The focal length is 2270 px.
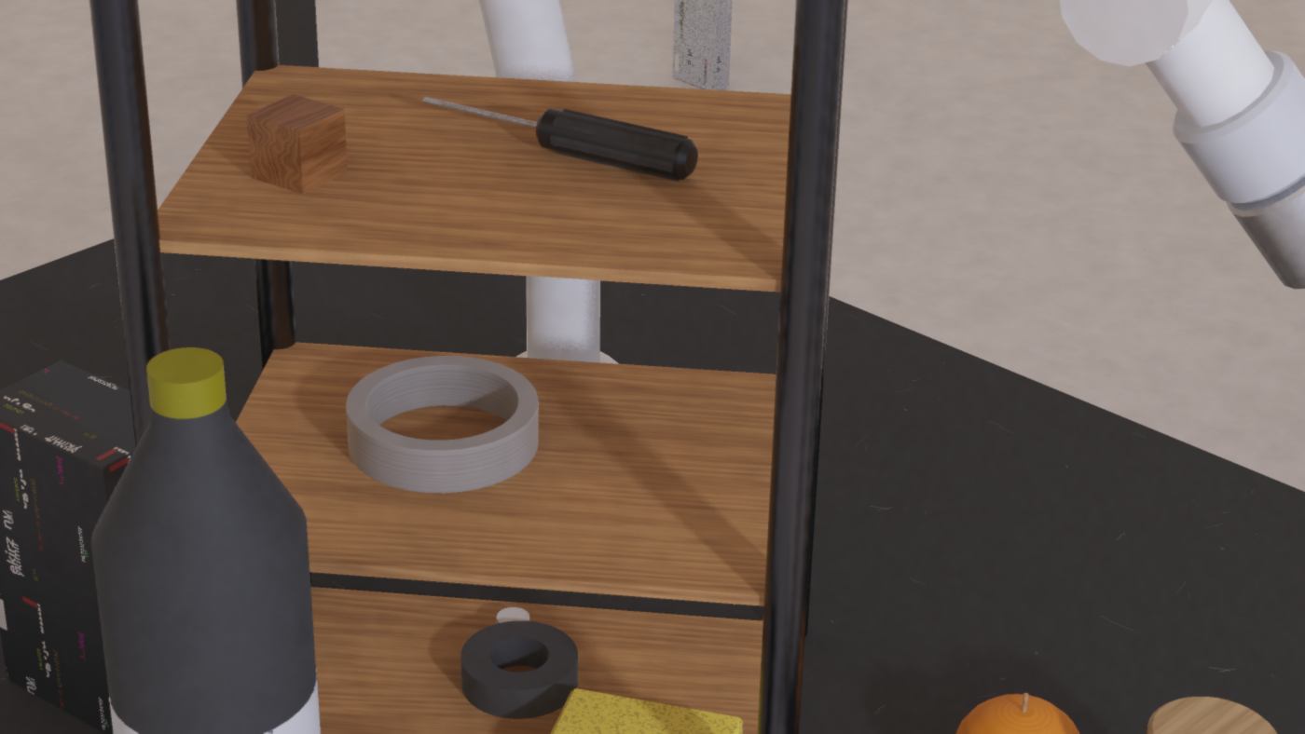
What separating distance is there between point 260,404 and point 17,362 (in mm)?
441

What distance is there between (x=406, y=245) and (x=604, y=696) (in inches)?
12.23

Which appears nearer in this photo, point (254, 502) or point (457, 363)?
point (254, 502)

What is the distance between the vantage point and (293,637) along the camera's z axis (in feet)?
3.099

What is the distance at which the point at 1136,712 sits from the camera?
123.3 cm

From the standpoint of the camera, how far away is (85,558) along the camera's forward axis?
1.143 meters

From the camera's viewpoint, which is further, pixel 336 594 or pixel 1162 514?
pixel 1162 514

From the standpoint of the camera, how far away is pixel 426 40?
4735mm

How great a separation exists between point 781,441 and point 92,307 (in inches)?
31.05

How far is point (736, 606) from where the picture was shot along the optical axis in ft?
4.306

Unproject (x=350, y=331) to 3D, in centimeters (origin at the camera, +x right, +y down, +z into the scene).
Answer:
(-21.3, -2.5, 159.9)

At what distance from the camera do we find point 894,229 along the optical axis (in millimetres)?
3971

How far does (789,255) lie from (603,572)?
19.2cm

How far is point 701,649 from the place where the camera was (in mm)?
1265

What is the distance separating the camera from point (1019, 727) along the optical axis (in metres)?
1.120

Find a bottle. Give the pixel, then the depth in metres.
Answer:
[203,573], 0.905 metres

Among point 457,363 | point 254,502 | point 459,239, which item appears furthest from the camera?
point 457,363

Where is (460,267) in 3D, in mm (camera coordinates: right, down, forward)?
(-81, -42, 967)
